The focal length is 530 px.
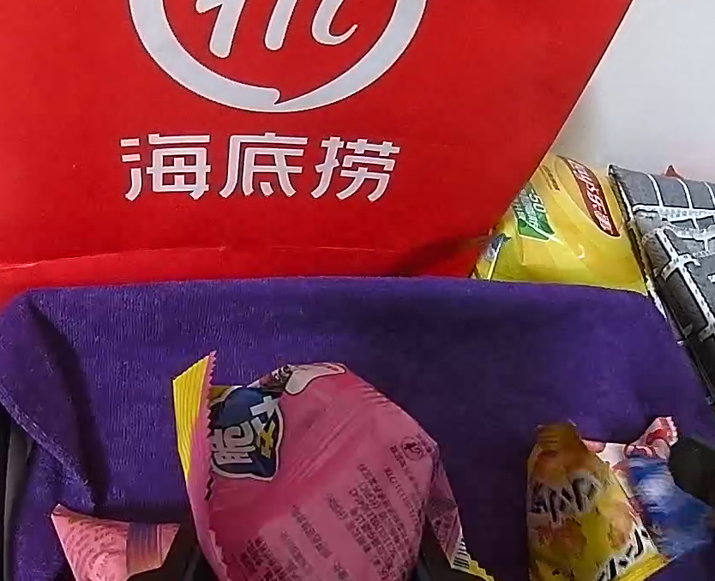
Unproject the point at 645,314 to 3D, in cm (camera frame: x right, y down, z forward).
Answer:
(16.5, 0.6, 27.0)

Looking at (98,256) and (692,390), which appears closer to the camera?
(98,256)

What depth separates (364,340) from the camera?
0.232 metres

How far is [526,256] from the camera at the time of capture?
26.5cm

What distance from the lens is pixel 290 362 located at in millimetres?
219

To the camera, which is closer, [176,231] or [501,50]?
[501,50]

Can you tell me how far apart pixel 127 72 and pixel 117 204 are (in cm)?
5.2

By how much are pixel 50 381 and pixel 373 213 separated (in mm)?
139

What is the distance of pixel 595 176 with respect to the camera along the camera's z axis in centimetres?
33.5

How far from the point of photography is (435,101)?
171 mm

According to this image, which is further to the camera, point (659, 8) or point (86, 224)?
point (659, 8)

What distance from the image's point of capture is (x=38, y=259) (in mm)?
176

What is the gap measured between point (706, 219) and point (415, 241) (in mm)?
270

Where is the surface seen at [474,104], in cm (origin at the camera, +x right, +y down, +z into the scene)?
(4.1, -6.6, 17.4)

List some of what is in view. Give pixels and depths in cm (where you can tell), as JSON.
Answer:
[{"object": "purple towel", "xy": [399, 330], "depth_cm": 23.7}, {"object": "yellow packet", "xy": [579, 529], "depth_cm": 16.0}, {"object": "pink snack packet", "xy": [321, 512]}]

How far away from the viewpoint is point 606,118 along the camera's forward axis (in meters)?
0.362

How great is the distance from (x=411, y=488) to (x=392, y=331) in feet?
0.429

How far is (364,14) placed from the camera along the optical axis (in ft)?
0.464
